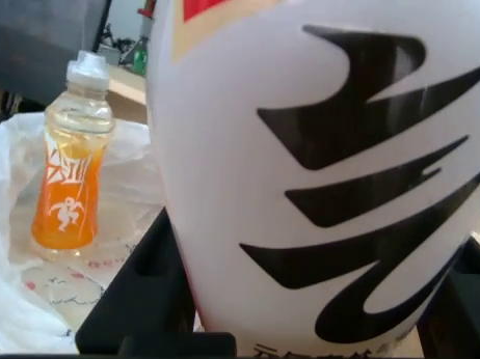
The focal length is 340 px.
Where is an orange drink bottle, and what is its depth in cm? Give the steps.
Position in the image: (73, 171)
Edge pixels: (64, 253), (86, 56)
Span in pixels = sqrt((86 - 64)**2 + (253 - 56)**2) = 198 px
Physical span ~ 21.9 cm
Distance from the camera = focal length * physical span / span in pixels = 340 * 21.9 / 198 = 37.6 cm
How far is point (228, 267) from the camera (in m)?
0.07
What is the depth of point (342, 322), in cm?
7.0
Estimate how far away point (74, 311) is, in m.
0.33
